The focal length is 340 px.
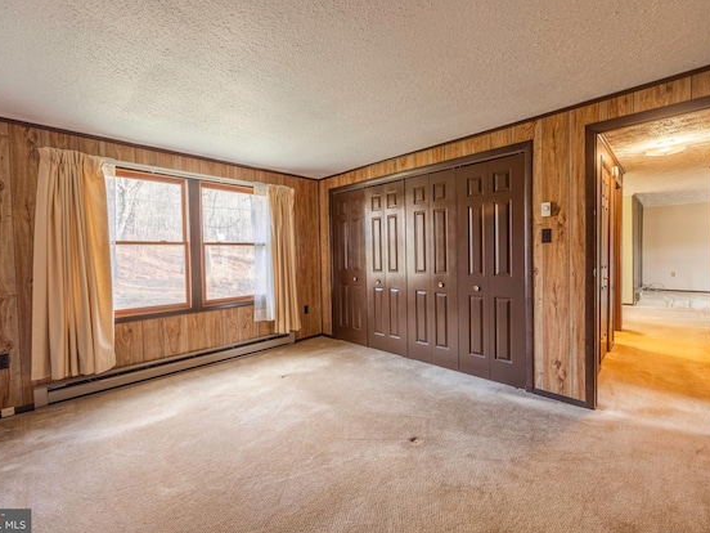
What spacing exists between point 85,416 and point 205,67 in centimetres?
276

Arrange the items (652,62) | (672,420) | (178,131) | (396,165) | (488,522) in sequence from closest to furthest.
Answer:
(488,522), (652,62), (672,420), (178,131), (396,165)

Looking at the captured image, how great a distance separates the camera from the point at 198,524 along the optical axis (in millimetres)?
1574

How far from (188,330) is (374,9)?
3514 mm

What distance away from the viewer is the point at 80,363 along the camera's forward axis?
9.75 feet

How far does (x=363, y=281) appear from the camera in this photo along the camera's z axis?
14.8 ft

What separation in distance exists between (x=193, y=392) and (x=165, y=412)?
406 mm

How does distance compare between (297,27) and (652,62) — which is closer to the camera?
(297,27)

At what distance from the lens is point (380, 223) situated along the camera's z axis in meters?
4.25

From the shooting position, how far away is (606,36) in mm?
1793

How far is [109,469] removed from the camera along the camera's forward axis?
1993 mm

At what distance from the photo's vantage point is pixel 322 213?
16.5 feet

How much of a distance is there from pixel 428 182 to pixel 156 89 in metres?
2.61

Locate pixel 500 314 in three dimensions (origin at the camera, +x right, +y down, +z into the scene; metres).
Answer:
(1.38, 0.45, 3.19)

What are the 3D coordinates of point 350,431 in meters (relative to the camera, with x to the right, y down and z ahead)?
(-0.03, 1.16, 2.37)

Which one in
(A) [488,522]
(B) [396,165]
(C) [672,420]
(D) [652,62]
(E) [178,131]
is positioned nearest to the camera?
(A) [488,522]

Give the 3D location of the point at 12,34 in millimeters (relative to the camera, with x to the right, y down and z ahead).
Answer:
(-1747, -1184, 1694)

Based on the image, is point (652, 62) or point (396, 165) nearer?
point (652, 62)

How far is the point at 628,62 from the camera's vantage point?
206 cm

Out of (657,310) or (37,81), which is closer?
(37,81)

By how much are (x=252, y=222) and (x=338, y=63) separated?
8.84 ft

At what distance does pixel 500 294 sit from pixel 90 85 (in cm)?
359

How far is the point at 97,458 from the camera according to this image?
6.88 feet
